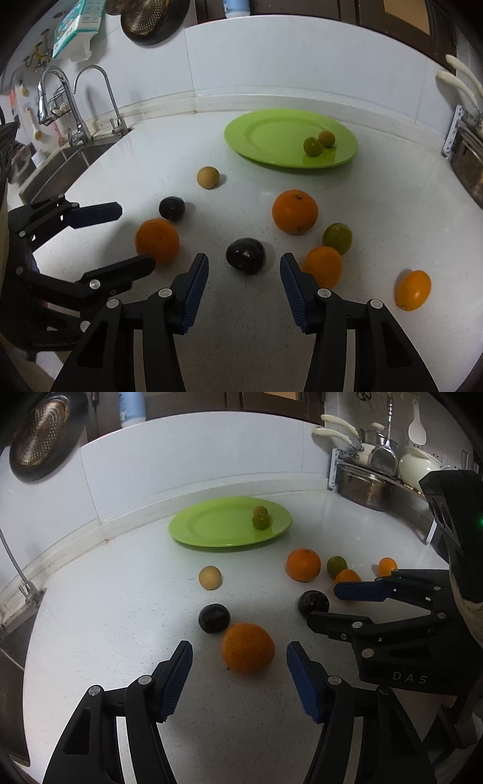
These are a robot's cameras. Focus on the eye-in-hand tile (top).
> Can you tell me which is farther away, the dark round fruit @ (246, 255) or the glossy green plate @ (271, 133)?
The glossy green plate.
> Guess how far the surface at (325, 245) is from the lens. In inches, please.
5.5 in.
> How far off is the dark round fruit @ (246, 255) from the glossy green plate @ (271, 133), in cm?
23.6 cm.
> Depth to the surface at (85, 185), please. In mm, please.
262 mm.
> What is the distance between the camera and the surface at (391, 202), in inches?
7.0 in.
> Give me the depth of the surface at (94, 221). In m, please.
0.123 m.
